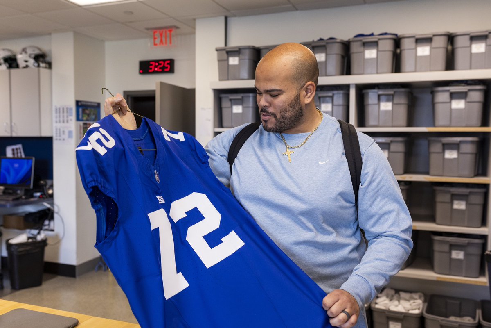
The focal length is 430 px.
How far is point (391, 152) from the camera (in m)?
3.13
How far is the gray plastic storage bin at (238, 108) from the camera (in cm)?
344.1
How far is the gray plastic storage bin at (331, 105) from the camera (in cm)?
322.3
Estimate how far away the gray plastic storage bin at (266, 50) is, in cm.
343.2
